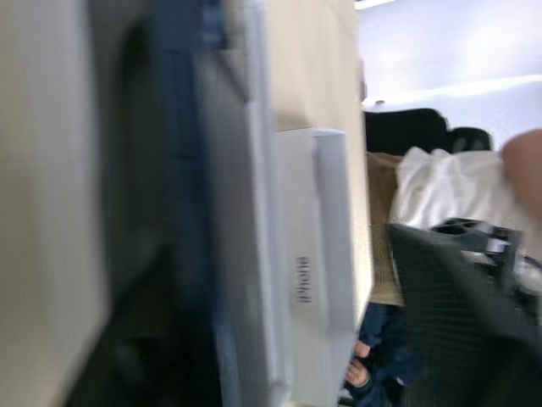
pixel column 37, row 305/pixel column 405, row 281 closer to camera:
pixel column 37, row 305
nearer of pixel column 446, row 171 and pixel column 71, row 186:
pixel column 71, row 186
estimated depth of pixel column 71, row 97:
2.9 in
pixel column 446, row 171 to pixel column 71, row 186 straight line:
29.6 in
camera range to pixel column 65, row 118:
2.9 in
pixel column 435, row 245 distance from viewpoint:
3.2 in
pixel column 37, row 305 to pixel column 71, row 97 straight line:
1.8 in
measured distance pixel column 405, row 281 to pixel column 65, row 118:
3.8 in
